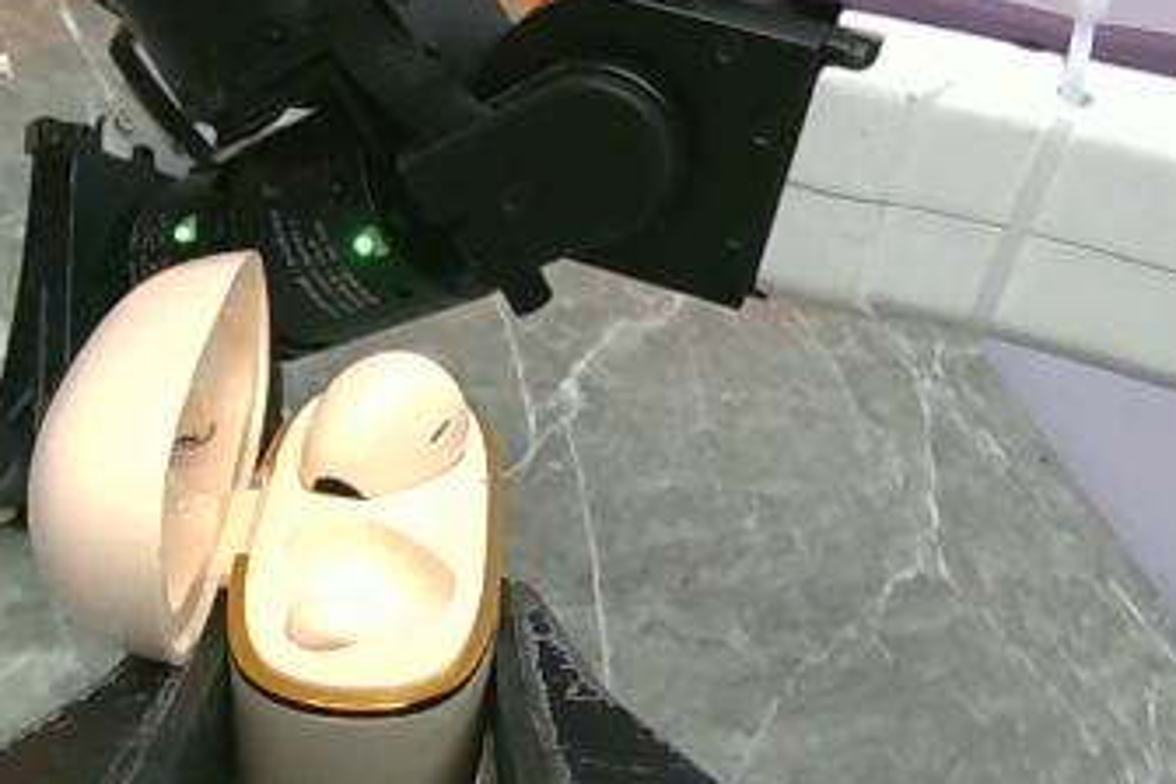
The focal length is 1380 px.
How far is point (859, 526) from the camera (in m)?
0.680
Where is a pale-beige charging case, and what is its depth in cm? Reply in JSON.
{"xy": [155, 502], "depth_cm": 10.5}
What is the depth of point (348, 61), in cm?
28.9
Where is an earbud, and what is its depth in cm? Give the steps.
Position in the image: (390, 425)
Opposite edges: (313, 423), (470, 423)
Apparent size = 470 - 313 = 157 px
Physical size ≈ 1.5 cm
Distance from the camera = focal length * physical size / apparent size = 1380 * 1.5 / 157 = 13.2 cm
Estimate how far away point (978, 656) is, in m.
0.654
